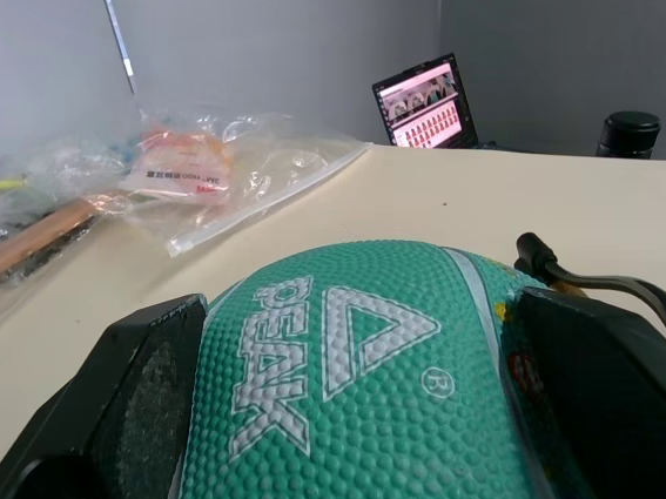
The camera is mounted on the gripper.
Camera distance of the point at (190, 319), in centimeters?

About 9.0 centimeters

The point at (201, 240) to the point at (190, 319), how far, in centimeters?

About 32.9 centimeters

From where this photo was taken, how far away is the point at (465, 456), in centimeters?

About 6.7 centimeters

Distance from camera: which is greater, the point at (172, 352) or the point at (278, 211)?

The point at (278, 211)

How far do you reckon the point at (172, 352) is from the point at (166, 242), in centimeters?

About 33.6 centimeters

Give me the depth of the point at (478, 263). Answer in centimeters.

About 10.8 centimeters

